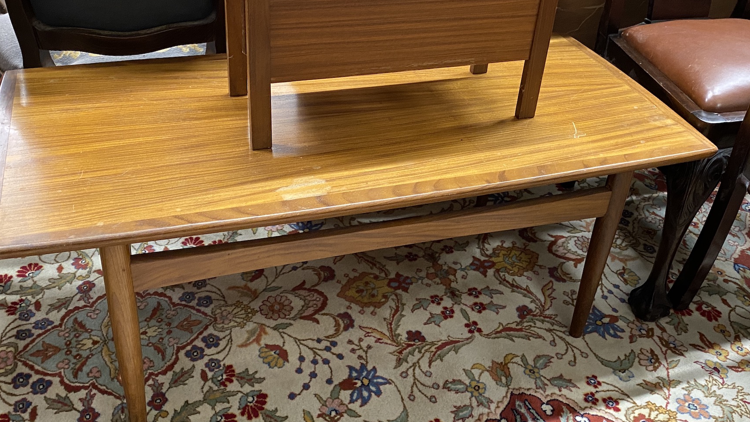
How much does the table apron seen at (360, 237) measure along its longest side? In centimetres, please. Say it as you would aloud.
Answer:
Eighty-four centimetres.
